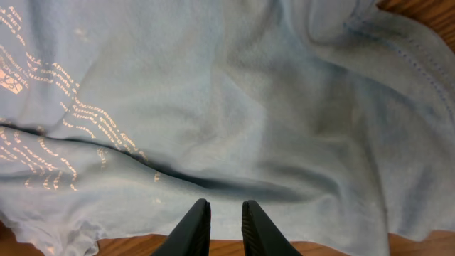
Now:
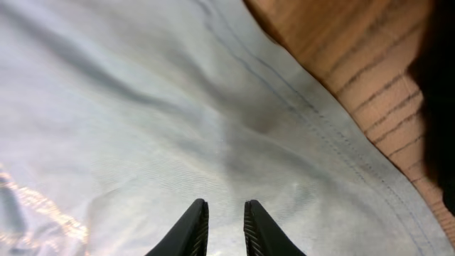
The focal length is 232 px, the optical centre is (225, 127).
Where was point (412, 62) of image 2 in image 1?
out of view
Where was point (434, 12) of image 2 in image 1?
out of view
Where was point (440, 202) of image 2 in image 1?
out of view
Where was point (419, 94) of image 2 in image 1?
out of view
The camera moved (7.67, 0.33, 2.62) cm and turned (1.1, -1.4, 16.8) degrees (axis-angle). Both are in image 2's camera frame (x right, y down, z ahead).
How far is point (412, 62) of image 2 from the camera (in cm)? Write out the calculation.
In image 1: out of view, so can't triangulate
Estimated depth ≈ 9.0 cm
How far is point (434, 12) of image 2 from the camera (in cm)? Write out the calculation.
In image 1: out of view, so can't triangulate
Estimated depth ≈ 8.1 cm
